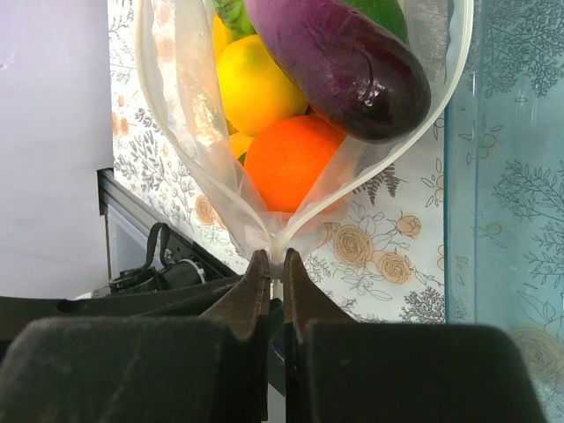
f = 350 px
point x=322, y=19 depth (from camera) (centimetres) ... 14.8
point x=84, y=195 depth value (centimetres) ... 62.8
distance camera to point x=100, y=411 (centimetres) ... 2.9
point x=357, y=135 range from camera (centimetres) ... 15.5
